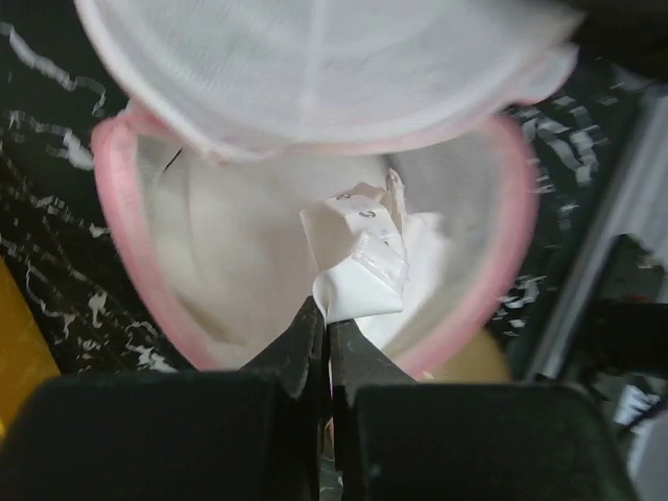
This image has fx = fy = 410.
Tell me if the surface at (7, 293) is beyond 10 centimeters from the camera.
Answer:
Yes.
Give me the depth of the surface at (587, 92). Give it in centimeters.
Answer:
The depth is 41.2 centimeters.
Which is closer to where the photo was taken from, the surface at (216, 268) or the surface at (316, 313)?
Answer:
That's the surface at (316, 313).
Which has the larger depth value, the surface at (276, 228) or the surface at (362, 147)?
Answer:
The surface at (276, 228) is further away.
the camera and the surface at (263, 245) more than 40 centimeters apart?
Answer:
No.
